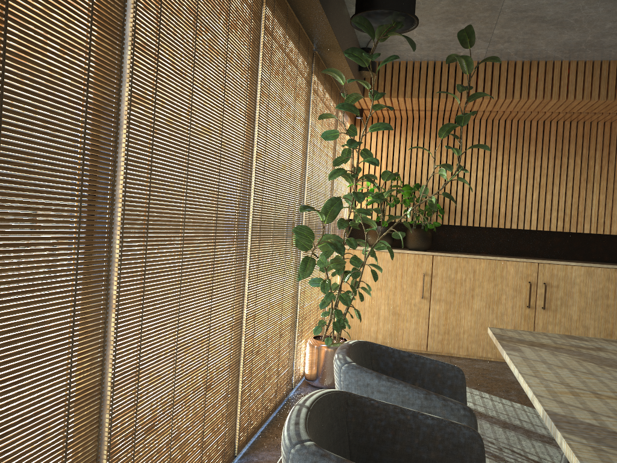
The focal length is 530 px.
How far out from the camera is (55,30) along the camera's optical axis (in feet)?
4.97

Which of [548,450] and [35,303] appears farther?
[548,450]

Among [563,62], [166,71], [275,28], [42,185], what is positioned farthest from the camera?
[563,62]

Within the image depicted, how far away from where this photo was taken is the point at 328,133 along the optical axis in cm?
485

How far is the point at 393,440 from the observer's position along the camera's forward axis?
1.90 m

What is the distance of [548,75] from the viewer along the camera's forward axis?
590cm

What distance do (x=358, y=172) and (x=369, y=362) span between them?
90.9 inches

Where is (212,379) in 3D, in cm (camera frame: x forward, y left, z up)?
(287, 51, -79)

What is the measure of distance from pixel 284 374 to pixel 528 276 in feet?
11.6

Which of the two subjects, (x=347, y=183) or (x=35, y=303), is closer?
(x=35, y=303)

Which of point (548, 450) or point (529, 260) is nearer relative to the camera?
point (548, 450)

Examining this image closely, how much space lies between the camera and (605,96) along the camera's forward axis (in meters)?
5.78

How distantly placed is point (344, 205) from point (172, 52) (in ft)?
16.5

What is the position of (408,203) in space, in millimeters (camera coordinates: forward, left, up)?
(6995, -1305, 367)

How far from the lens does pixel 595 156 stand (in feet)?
22.5

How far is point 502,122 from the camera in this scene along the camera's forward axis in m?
7.08

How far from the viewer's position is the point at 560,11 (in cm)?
463

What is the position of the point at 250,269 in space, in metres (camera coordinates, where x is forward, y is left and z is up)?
(3.37, 0.37, -0.24)

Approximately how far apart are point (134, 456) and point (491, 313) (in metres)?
5.30

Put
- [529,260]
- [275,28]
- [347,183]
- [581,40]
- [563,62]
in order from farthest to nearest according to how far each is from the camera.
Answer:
[347,183] > [529,260] > [563,62] > [581,40] > [275,28]

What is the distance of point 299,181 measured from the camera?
14.8ft

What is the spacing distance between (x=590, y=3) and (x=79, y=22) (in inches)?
170

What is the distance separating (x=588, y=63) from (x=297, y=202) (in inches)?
147
